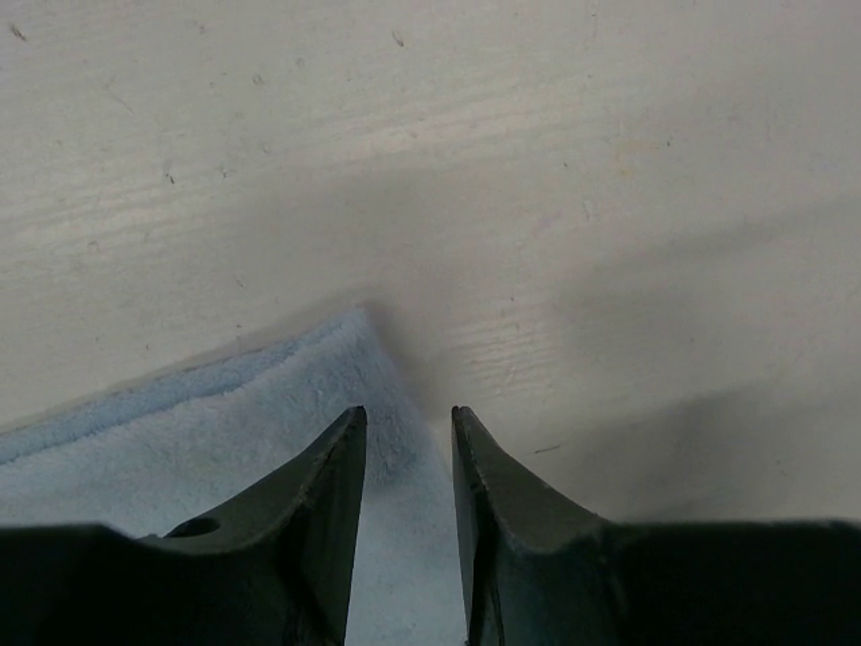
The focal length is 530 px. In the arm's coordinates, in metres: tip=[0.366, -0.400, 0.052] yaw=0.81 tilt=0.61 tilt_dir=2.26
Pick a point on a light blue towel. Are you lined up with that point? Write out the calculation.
Light blue towel: pixel (144, 458)
Going straight down, the gripper lands at: (406, 373)
Offset right in the picture ≈ -0.091 m
Offset up in the picture ≈ -0.029 m
Picture right, in the arm's axes = (cos(yaw), sin(yaw)) = (cos(0.81), sin(0.81)) = (0.689, 0.724)
Picture up, in the arm's axes = (-sin(yaw), cos(yaw)) = (-0.724, 0.689)
Move = offset right × picture right + offset up × picture up = -0.091 × (0.689, 0.724) + (-0.029) × (-0.724, 0.689) = (-0.042, -0.086) m
Goal = tip + move = (0.366, -0.400) + (-0.042, -0.086) = (0.324, -0.486) m
Length of the move = √((-0.042)² + (-0.086)²) = 0.096 m
Lined up (within 0.02 m)? 0.096 ≥ 0.02, so no
